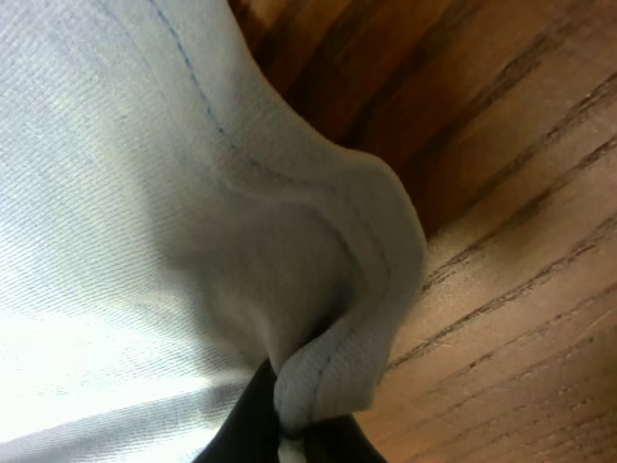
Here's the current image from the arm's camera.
Operator: what is distance between pixel (424,220) and pixel (261,117)
A: 1.5 cm
B: 0.7 cm
C: 3.3 cm
Robot: C
Operator: Calculate the distance from pixel (293,32) to pixel (210,423).
A: 9.6 cm
B: 14.8 cm
Robot: A
Operator: Is pixel (424,220) more in the foreground than pixel (210,423)?
A: Yes
B: No
Robot: A
